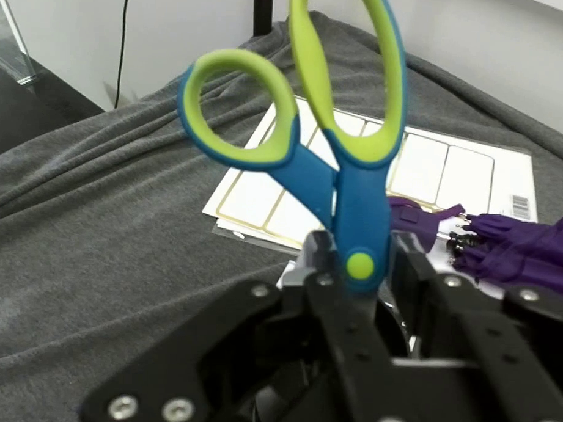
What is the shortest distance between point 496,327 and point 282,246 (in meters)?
0.334

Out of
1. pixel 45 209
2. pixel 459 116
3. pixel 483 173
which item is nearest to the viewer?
pixel 45 209

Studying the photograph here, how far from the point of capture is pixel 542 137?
22.37 inches

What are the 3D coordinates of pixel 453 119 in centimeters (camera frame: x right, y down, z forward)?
(22.2, -11.8, 57.9)

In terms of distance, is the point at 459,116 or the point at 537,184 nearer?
the point at 537,184

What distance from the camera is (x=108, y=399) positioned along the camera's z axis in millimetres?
82

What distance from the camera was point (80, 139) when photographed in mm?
498

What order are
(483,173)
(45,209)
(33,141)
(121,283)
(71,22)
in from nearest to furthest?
(121,283) → (45,209) → (33,141) → (483,173) → (71,22)

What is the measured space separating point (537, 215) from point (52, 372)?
1.599ft

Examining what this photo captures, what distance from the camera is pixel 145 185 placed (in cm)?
46.6

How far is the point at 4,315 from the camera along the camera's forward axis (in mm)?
365

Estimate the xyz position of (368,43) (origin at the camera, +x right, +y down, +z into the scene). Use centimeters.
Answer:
(12.9, -24.8, 66.5)

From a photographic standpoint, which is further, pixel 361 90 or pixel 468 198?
pixel 361 90

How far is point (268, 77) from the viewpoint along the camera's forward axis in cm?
15.8

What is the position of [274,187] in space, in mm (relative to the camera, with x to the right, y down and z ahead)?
(-7, -25, 475)

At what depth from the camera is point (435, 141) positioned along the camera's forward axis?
549mm

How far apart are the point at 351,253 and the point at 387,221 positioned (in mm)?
17

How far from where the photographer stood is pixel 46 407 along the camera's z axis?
32.4cm

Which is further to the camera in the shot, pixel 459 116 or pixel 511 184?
pixel 459 116

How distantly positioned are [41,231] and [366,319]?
1.319 ft

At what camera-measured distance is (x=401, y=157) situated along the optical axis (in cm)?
52.5

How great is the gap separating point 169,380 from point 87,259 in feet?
1.160

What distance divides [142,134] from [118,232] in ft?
0.420
